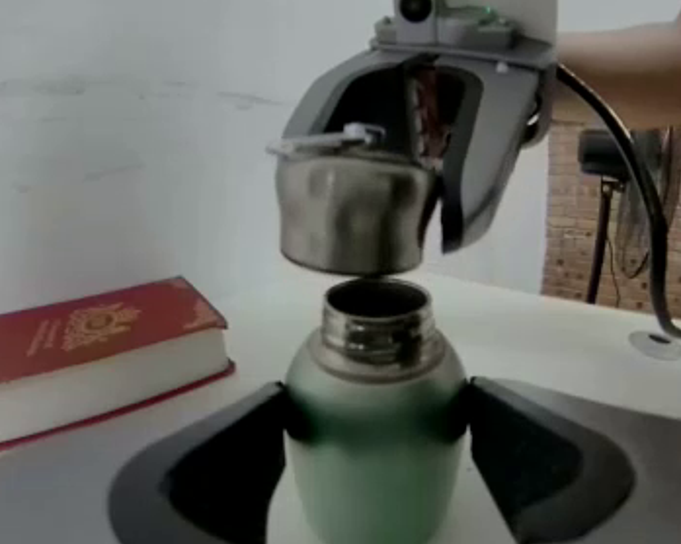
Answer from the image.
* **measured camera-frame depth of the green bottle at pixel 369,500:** 7.7cm
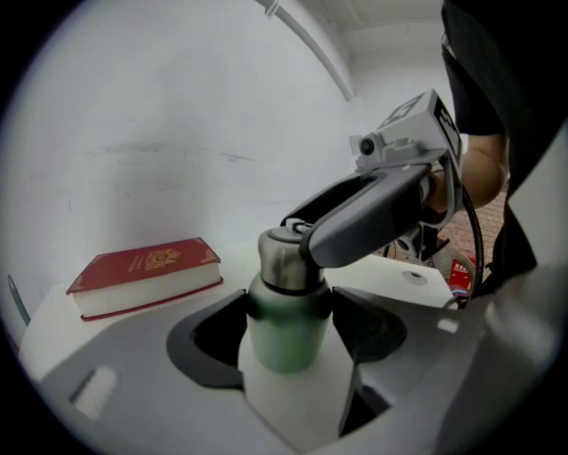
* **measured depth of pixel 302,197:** 71.1cm
